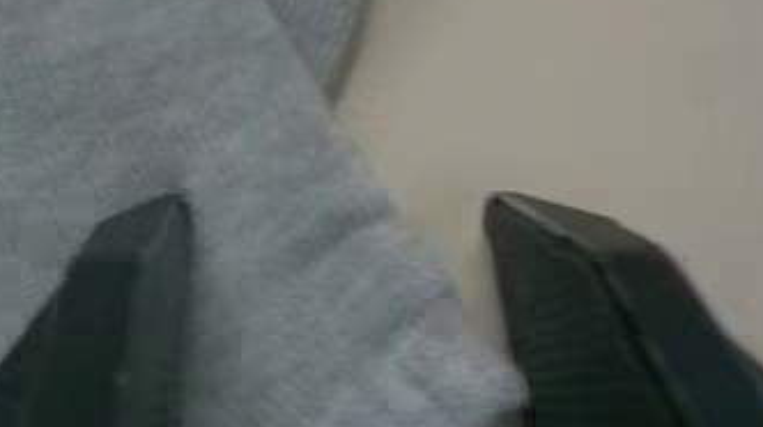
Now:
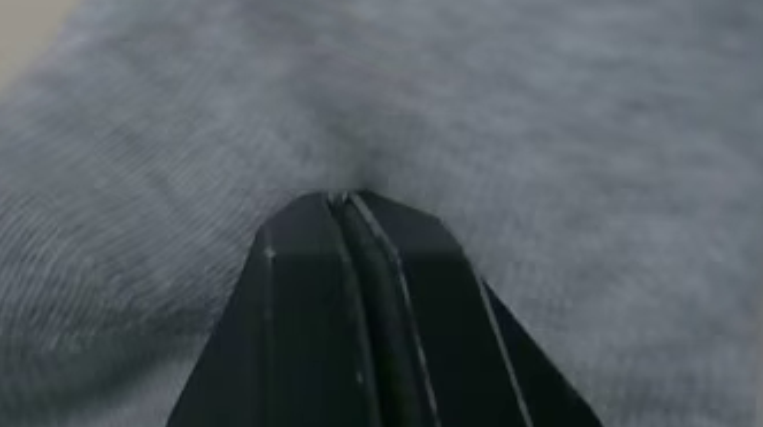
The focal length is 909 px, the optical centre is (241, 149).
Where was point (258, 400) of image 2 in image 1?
on the gripper
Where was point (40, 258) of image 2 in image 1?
out of view
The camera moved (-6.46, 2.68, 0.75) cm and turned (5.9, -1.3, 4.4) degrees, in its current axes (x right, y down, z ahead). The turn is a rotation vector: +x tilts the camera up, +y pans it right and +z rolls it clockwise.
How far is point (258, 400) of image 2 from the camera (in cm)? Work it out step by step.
Same point in image 1: it moves with the camera, so can't triangulate
Depth by eye ≈ 6.4 cm
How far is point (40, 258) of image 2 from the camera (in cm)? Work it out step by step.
Same point in image 1: out of view, so can't triangulate
Depth by eye ≈ 8.2 cm
